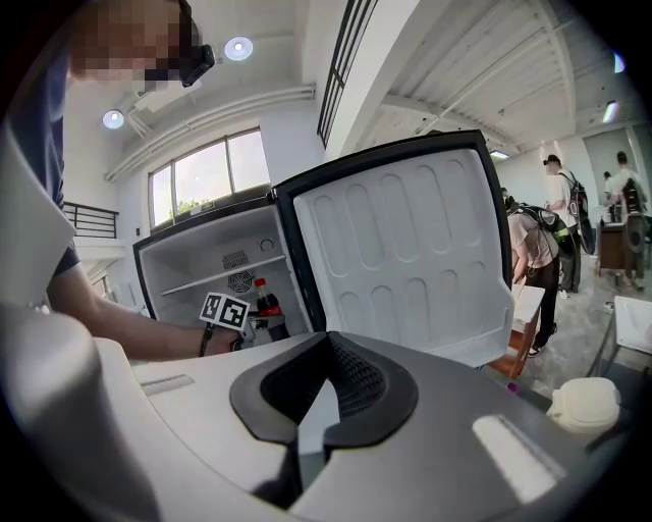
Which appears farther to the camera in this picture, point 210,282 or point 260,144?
point 260,144

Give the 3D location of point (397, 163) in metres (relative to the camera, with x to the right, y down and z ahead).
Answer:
(0.113, -0.156, 0.219)

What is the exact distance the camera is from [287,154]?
9.549ft

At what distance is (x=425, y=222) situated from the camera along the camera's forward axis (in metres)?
0.224

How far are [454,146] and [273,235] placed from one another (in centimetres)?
53.1

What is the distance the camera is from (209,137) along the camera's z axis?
2.649m

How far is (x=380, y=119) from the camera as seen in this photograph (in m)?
1.589

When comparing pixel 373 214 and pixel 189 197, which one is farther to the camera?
pixel 189 197

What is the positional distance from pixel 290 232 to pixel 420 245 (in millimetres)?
225

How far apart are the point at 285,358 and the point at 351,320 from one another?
0.752 ft

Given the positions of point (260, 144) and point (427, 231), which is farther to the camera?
point (260, 144)

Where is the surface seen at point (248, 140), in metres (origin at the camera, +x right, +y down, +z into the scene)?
(-1.956, -2.857, 2.937)

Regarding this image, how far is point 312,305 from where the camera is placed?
0.285 metres

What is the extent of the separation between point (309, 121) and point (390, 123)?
7.052 feet

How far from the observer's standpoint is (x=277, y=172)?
9.647ft

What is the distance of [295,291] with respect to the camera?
35.8 centimetres

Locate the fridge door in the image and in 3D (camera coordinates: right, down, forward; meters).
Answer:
(403, 254), at (0.124, -0.007, 0.241)

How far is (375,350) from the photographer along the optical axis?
7.7cm
